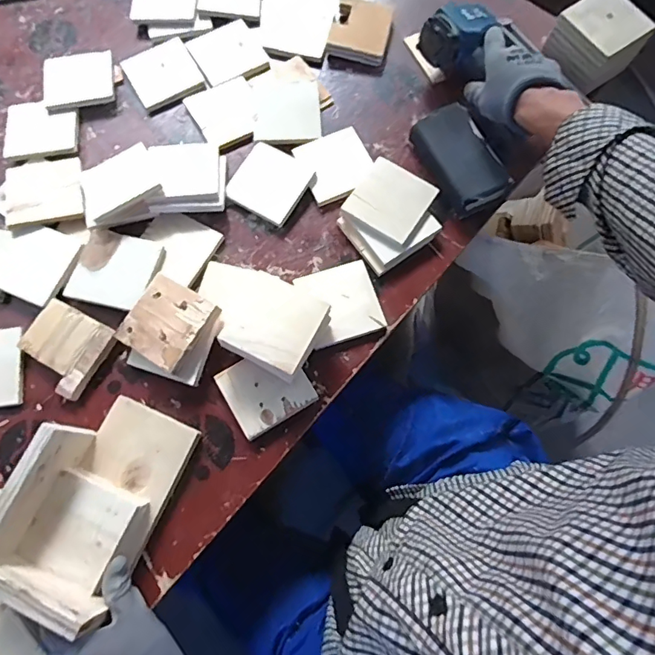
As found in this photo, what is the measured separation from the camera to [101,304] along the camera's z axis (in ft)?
1.861

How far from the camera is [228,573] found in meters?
0.647

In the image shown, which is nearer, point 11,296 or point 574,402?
point 11,296

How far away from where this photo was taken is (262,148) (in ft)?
2.076

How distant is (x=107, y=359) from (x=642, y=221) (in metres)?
0.560

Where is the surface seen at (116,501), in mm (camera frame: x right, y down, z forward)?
(-214, 176, 487)

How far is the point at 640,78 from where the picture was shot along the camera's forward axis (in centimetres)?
143.3

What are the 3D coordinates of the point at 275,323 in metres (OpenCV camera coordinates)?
(-0.056, -0.004, 0.518)

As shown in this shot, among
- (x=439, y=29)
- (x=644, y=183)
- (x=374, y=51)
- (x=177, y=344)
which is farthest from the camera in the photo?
(x=374, y=51)

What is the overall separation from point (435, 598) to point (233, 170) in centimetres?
54.1

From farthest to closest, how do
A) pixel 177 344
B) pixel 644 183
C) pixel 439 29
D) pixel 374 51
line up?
pixel 374 51, pixel 439 29, pixel 177 344, pixel 644 183

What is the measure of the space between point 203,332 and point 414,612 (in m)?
0.345

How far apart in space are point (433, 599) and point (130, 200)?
20.66 inches

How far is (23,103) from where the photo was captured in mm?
650

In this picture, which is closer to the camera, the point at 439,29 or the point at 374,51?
the point at 439,29

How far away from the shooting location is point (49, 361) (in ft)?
1.791

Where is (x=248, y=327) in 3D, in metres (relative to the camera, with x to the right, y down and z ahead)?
(-0.085, 0.000, 0.513)

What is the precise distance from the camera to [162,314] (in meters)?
0.542

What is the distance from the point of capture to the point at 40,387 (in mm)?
558

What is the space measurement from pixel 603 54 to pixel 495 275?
0.305 m

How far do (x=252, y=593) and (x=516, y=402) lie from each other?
0.528 m

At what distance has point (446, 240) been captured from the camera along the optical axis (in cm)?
60.8

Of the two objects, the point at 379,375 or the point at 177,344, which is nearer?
the point at 177,344
